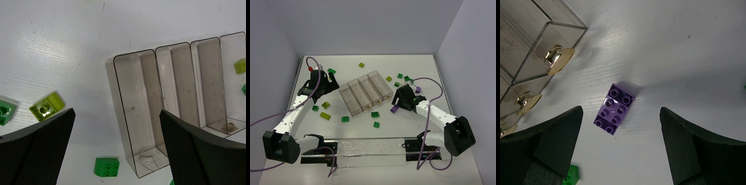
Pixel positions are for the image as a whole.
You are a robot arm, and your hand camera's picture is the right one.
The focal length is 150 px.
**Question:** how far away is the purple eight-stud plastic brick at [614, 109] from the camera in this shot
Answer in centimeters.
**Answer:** 18.7

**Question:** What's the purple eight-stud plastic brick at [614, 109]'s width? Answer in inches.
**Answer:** 1.2

